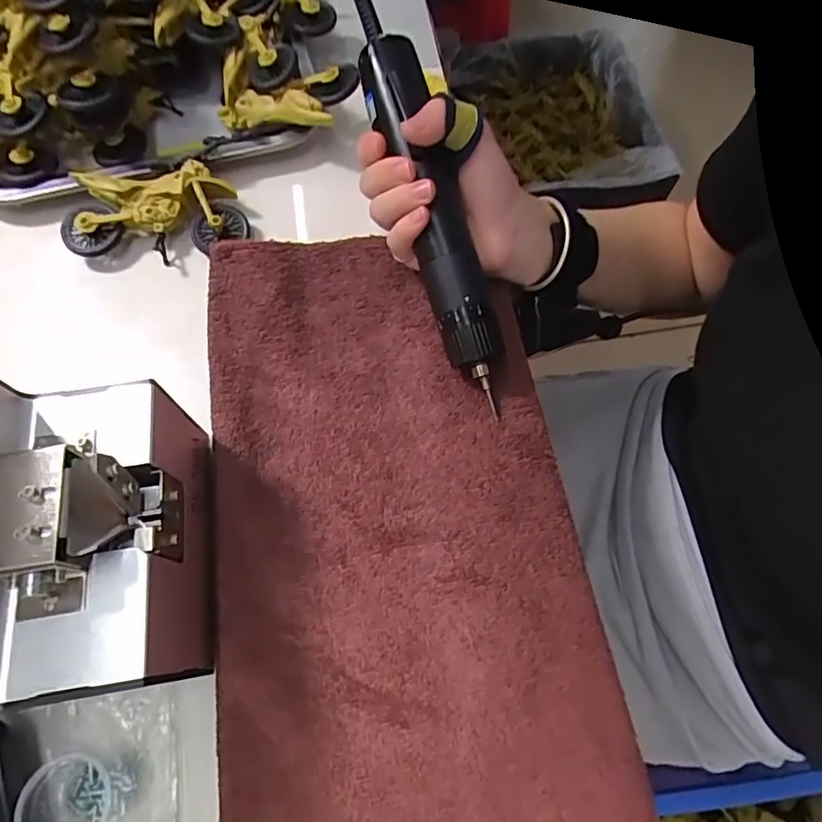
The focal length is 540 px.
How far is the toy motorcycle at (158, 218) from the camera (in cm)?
36.8
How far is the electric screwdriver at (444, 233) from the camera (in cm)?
31.1
